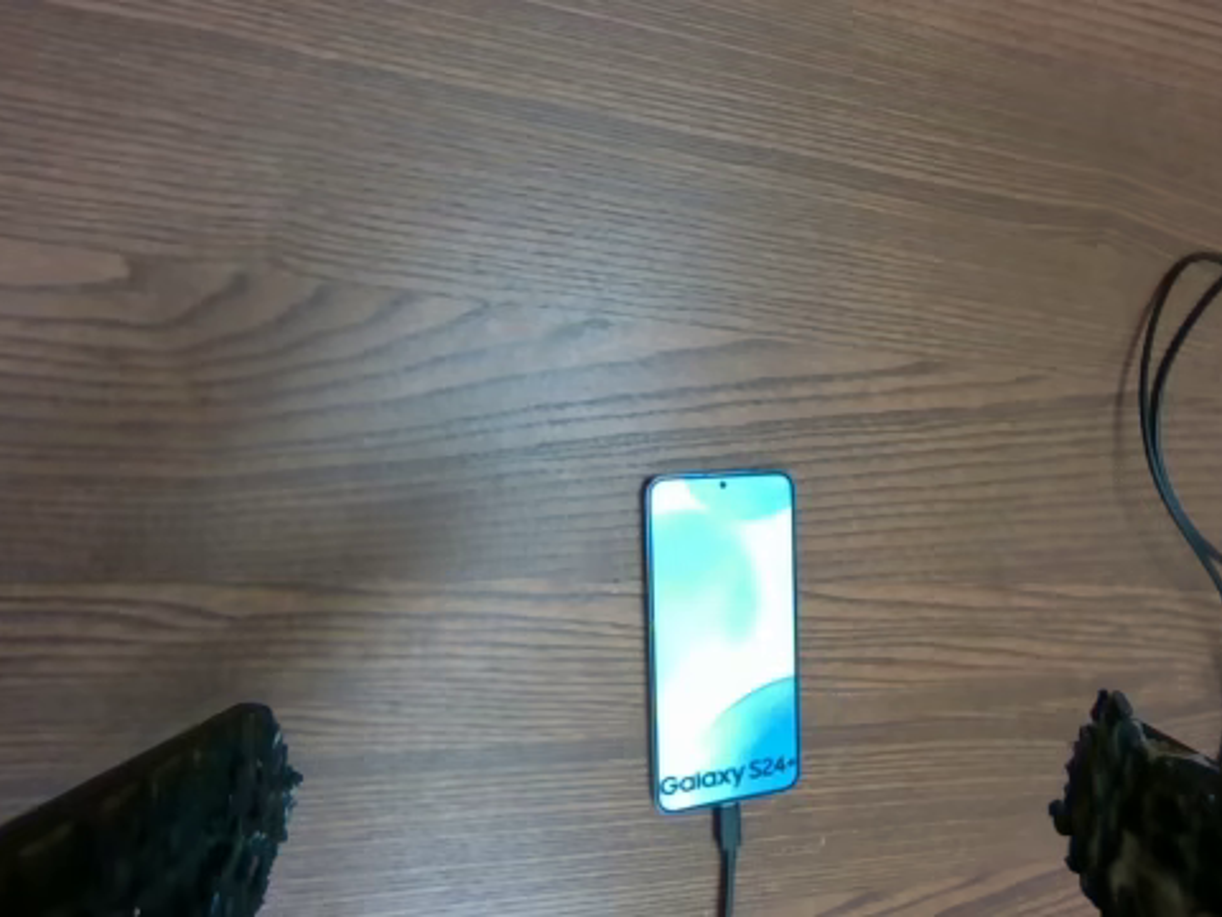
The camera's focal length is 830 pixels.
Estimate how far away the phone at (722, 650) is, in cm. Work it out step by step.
Physical size ≈ 15.7 cm
Edge pixels: (717, 475), (728, 800)
Size in the image = √((728 − 717)² + (800 − 475)²) = 325 px
Distance = focal length × physical size ÷ size in the image = 830 × 15.7 ÷ 325 = 40.1 cm
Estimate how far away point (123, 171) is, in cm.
30.8
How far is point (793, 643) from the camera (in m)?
0.407
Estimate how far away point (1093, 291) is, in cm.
48.5
